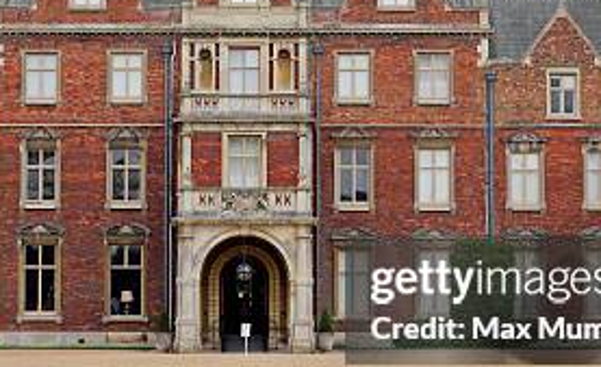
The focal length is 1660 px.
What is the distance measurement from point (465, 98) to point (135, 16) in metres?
9.27

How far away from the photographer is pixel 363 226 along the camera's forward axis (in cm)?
4542

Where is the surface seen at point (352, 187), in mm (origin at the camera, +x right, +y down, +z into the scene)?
(1417, 117, 45521)

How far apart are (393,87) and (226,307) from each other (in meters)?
7.49

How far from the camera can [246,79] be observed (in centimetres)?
4429

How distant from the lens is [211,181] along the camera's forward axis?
1708 inches

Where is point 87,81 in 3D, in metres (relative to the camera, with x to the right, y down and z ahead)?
(-5.79, -2.78, 45.07)

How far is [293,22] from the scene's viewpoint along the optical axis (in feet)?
146

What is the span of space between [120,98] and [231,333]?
7035 millimetres

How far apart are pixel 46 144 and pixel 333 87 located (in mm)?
7963

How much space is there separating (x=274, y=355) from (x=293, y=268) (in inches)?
93.1

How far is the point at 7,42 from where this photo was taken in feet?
148

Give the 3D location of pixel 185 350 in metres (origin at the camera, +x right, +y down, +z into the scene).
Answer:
(-2.93, 4.26, 42.40)

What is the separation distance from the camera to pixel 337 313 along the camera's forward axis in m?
44.9

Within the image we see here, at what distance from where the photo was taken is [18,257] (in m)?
45.0

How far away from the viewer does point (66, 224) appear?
148 feet

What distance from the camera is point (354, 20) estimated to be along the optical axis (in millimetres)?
45345

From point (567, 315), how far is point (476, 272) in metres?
3.35
